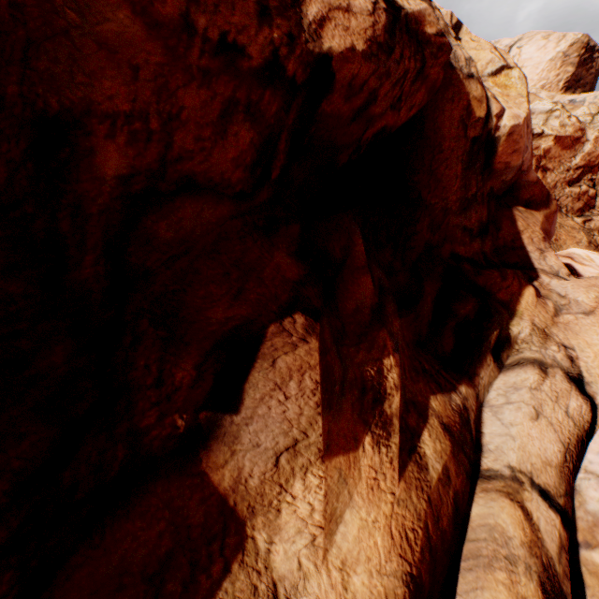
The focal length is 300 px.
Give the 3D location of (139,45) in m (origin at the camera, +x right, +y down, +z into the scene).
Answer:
(-1.28, -2.04, 2.40)

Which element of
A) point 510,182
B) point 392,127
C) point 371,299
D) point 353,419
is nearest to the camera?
point 353,419

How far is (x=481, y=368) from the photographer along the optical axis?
215 inches

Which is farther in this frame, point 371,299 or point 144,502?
point 371,299

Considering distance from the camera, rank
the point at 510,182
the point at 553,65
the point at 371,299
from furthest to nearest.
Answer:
the point at 553,65, the point at 510,182, the point at 371,299

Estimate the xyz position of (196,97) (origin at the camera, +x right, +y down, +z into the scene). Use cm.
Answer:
(-95, -185, 274)

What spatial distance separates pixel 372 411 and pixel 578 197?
25.8 m

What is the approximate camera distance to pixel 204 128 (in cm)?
287

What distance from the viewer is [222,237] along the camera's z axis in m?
3.36

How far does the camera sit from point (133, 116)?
254cm

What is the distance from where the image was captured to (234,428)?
2896mm

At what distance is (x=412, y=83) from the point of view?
4.45m

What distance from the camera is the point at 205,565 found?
2.58 metres

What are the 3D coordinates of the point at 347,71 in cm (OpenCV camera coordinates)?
(54, -254, 333)

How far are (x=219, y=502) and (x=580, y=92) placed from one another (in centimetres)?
11469

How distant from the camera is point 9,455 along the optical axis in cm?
204

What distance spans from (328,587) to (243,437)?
1.54 m

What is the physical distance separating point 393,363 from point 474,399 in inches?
93.5

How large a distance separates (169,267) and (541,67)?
4359 inches

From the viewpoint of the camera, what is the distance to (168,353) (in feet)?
9.35

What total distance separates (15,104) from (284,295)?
8.55 ft

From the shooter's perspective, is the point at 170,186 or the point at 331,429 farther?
the point at 331,429

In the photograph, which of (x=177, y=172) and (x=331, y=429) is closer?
(x=177, y=172)
